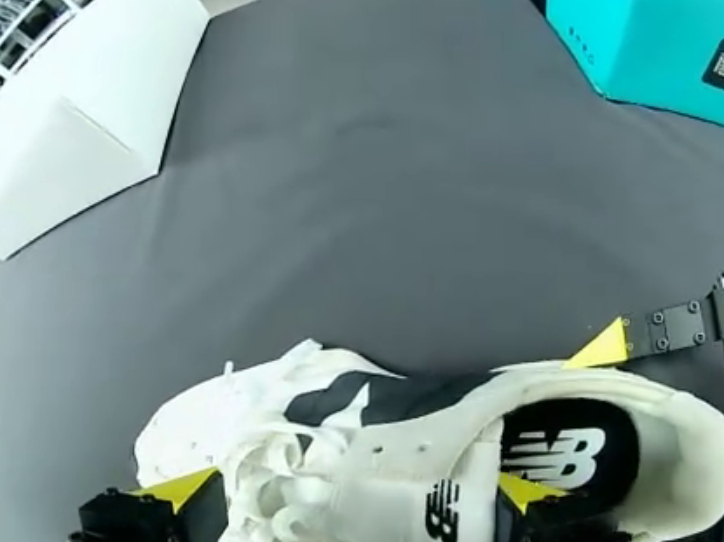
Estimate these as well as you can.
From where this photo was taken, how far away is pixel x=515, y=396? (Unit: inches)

Around 4.1 in

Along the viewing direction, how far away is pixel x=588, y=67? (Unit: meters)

Around 0.236 m

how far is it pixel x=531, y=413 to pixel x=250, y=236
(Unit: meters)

Around 0.210 m

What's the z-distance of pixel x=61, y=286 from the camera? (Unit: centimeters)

Around 30.0 cm

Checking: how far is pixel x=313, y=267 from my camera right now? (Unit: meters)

Around 0.234 m

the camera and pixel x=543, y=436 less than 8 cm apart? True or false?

False

